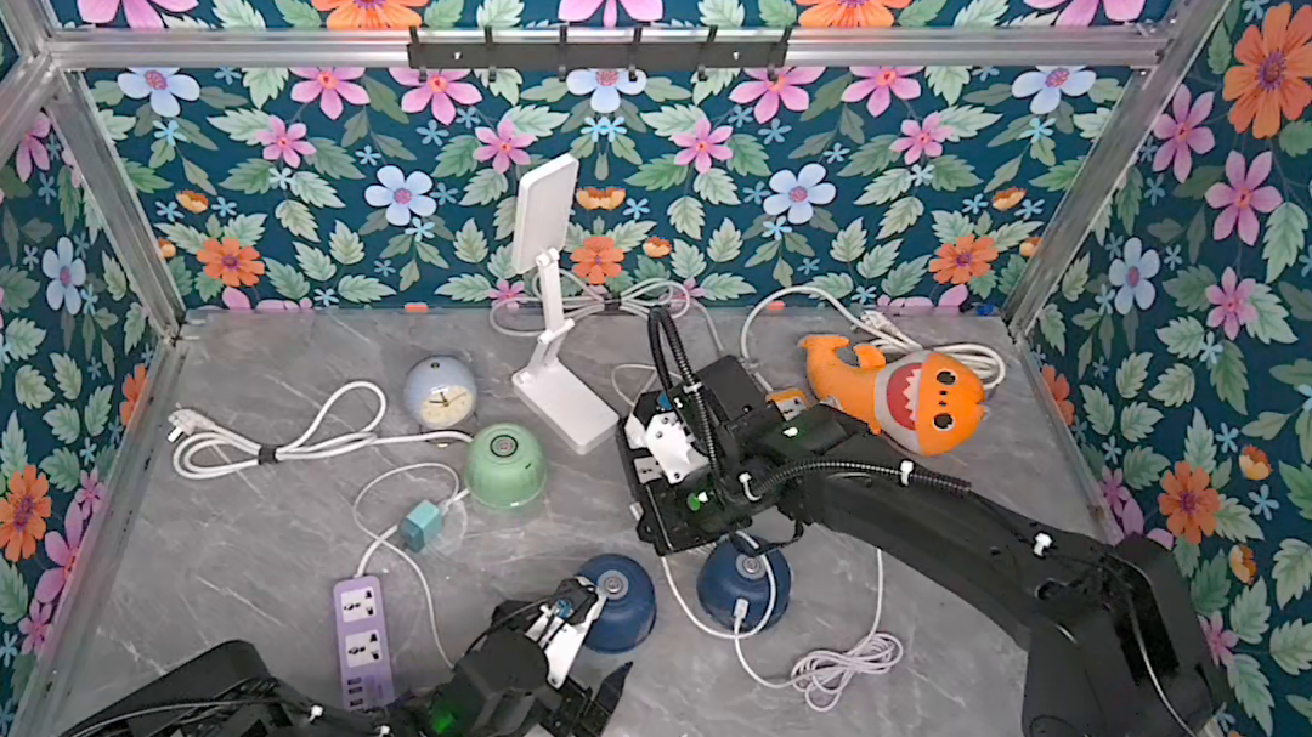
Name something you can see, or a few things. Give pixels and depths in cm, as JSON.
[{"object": "white power strip cord", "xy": [881, 329], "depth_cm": 117.9}, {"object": "white folding desk lamp", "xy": [544, 199], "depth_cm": 86.7}, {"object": "round blue alarm clock", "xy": [440, 391], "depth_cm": 104.1}, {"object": "white purple strip cord", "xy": [350, 418], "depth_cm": 111.6}, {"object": "green cordless meat grinder", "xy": [505, 463], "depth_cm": 94.4}]
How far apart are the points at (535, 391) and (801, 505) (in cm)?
51.9
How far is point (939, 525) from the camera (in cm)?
56.3
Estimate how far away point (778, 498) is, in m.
0.65
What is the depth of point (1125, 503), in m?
1.06
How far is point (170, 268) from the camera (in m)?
1.21
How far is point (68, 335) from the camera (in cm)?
104.1
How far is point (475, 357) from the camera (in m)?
1.18
